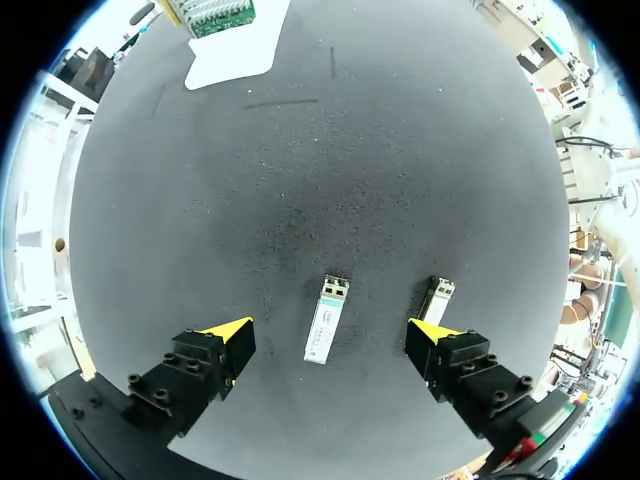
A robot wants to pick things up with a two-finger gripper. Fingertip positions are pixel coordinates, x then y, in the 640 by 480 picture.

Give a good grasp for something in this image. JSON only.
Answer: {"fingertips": [[294, 315], [352, 328]]}

